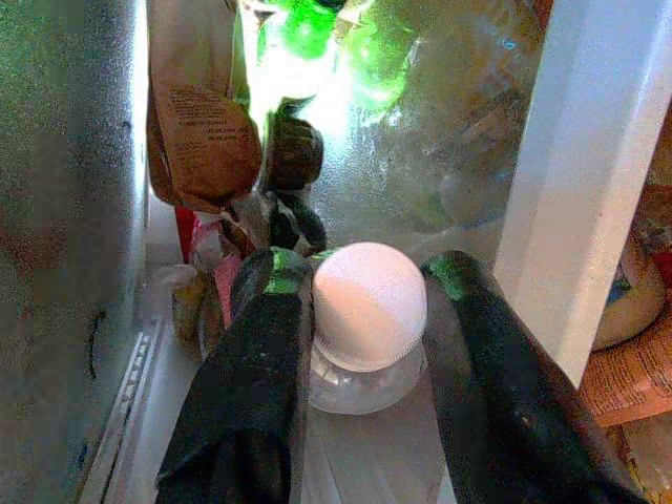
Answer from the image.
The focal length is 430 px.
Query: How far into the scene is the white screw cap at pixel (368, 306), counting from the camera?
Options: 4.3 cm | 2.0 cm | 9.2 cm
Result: 9.2 cm
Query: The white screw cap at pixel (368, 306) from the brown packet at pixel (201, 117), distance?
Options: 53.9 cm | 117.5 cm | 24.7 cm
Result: 24.7 cm
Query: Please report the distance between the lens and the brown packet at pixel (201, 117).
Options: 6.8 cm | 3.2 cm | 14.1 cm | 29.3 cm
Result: 29.3 cm
